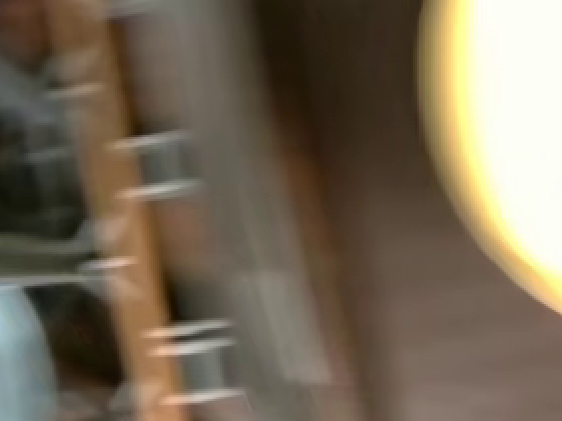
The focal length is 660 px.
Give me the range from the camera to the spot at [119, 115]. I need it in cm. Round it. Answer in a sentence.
The photo places the spot at [119, 115] at a depth of 22 centimeters.
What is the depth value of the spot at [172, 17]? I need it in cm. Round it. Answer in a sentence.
The photo places the spot at [172, 17] at a depth of 22 centimeters.
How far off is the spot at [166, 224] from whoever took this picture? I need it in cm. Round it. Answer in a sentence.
By my estimate, the spot at [166, 224] is 22 centimeters from the camera.
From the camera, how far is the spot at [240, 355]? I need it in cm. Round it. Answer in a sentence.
The estimated depth of the spot at [240, 355] from the camera is 21 centimeters.
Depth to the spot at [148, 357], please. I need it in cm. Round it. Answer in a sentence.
The distance between the lens and the spot at [148, 357] is 21 centimeters.
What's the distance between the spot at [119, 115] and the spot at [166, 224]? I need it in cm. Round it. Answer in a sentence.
Taking depth into account, the spot at [119, 115] and the spot at [166, 224] are 4 centimeters apart.
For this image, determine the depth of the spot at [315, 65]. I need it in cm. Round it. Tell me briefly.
The scene depth at the spot at [315, 65] is 23 centimeters.
